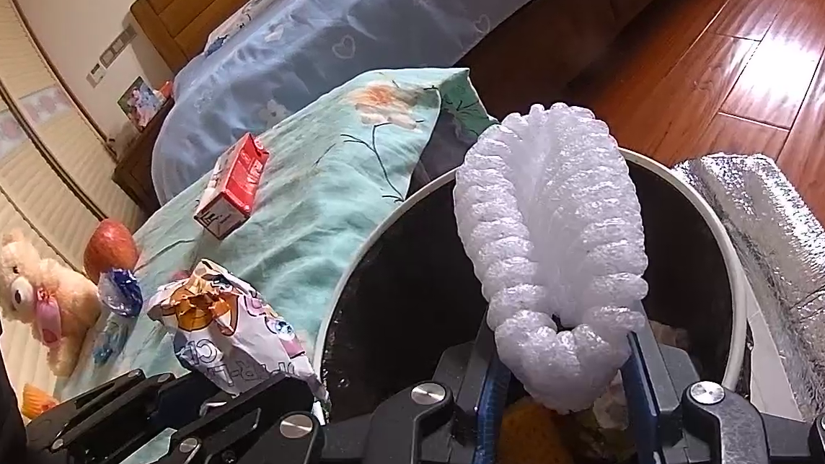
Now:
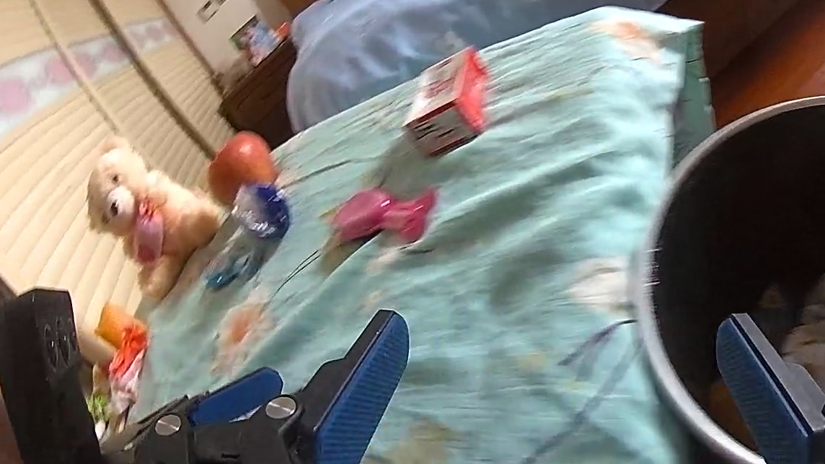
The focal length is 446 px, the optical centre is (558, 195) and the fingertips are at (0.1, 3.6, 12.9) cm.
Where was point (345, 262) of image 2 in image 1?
[165, 337]
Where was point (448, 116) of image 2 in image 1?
[222, 205]
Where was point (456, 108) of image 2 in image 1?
[226, 198]
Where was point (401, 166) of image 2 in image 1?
[204, 248]
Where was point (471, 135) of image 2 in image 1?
[243, 218]
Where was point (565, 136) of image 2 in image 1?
[291, 219]
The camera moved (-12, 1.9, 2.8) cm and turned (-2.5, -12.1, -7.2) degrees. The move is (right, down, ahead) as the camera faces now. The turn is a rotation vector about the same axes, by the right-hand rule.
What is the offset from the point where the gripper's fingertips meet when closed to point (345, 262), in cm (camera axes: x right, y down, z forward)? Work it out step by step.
Same point in image 1: (165, 337)
Lens distortion: too large to triangulate
Depth ≈ 26.3 cm
Right of the camera ≈ -13.8 cm
Down from the camera ≈ 4.3 cm
Offset = (right, down, depth) - fingertips = (-13.8, 4.3, 26.3) - (0.1, 3.6, 12.9) = (-13.9, 0.7, 13.4) cm
Between the fingers? no
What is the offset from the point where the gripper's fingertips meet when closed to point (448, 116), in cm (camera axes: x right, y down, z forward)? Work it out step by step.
Same point in image 1: (222, 205)
Lens distortion: too large to triangulate
Depth ≈ 29.0 cm
Right of the camera ≈ -7.4 cm
Down from the camera ≈ -5.3 cm
Offset = (right, down, depth) - fingertips = (-7.4, -5.3, 29.0) - (0.1, 3.6, 12.9) = (-7.5, -8.9, 16.1) cm
Between the fingers? no
